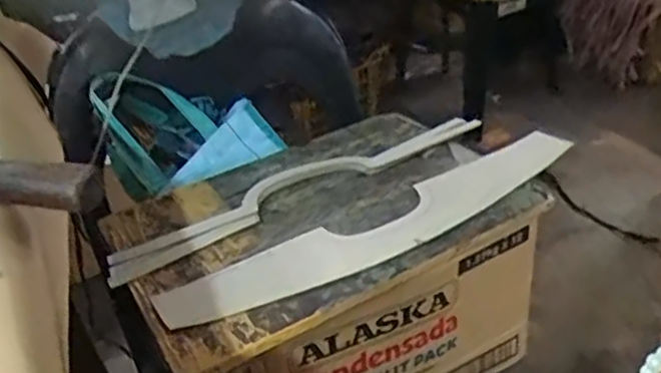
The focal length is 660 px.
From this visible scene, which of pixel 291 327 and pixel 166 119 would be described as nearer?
pixel 291 327

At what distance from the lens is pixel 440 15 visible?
219.6 centimetres

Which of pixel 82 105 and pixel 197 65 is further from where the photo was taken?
pixel 197 65

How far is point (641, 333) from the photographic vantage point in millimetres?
1287

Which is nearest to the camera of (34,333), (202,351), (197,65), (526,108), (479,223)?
(34,333)

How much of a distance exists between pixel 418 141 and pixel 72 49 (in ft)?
1.316

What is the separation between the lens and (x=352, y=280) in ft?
1.825

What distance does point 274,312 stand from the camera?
1.747 feet

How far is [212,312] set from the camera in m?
0.538

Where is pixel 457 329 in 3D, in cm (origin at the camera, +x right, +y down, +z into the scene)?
(12.4, 14.0, 64.2)

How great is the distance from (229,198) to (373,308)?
0.719ft

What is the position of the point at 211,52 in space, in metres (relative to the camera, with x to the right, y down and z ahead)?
(-0.145, -0.164, 0.802)

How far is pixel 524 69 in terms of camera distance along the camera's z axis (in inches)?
78.72

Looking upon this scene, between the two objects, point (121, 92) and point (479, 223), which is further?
point (121, 92)

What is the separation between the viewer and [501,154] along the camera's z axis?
690mm

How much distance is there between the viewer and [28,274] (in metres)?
0.382

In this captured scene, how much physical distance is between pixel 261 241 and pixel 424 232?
0.154m

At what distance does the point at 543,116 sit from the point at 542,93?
73 mm

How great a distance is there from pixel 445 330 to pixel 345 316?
130 mm

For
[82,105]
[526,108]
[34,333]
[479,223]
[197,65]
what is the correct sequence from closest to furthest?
[34,333]
[479,223]
[82,105]
[197,65]
[526,108]

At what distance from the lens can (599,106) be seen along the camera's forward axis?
200.3 centimetres

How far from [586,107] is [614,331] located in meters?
0.911

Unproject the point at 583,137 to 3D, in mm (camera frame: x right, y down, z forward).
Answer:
(761, -146, 1975)
